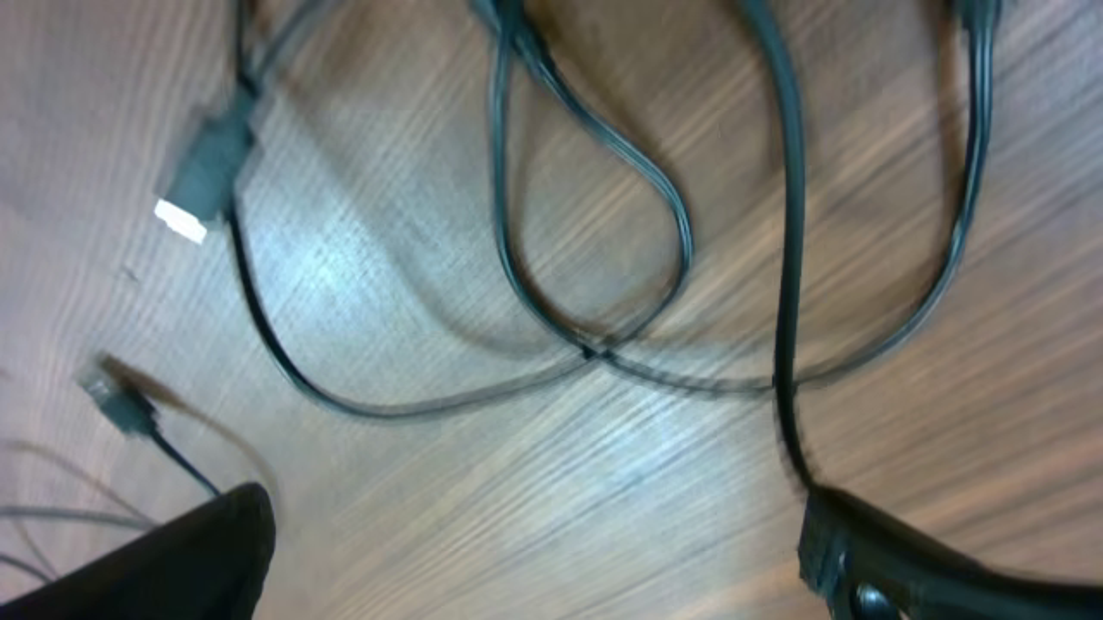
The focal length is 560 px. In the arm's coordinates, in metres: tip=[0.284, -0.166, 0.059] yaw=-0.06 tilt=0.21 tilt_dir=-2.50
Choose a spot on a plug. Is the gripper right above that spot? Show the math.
Plug: pixel (197, 198)
Spot straight below the gripper: (589, 299)
Error right in the picture ~ -0.114 m
Error up in the picture ~ 0.021 m
Picture right, in the arm's axes = (cos(yaw), sin(yaw)) = (cos(-0.06), sin(-0.06)) = (0.998, -0.060)
Picture up, in the arm's axes = (-sin(yaw), cos(yaw)) = (0.060, 0.998)
Move = error right * picture right + error up * picture up = -0.114 * (0.998, -0.060) + 0.021 * (0.060, 0.998) = (-0.113, 0.028) m
Goal = tip + move = (0.284, -0.166) + (-0.113, 0.028) = (0.171, -0.138) m
Length of the move = sqrt((-0.113)**2 + 0.028**2) = 0.116 m
Lined up (within 0.02 m)? 0.116 >= 0.02, so no
